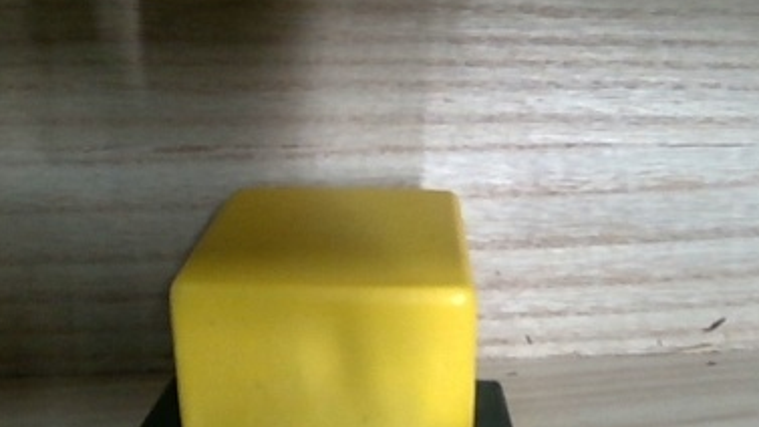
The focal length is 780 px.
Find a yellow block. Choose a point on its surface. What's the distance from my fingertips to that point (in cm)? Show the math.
Where the fingertips would meet: pixel (340, 423), depth ≈ 16.4 cm
Yellow block: pixel (321, 299), depth ≈ 12.7 cm
Forward = object depth - fingertip depth = 12.7 - 16.4 = -3.7 cm
Right of the fingertips ≈ -0.1 cm
Down from the fingertips ≈ -3.4 cm
Distance = sqrt(forward^2 + right^2 + down^2) = sqrt((-3.7)^2 + (-0.1)^2 + (-3.4)^2) = 5.0 cm
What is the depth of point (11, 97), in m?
0.179
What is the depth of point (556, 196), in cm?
19.5
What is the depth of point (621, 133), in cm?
19.3
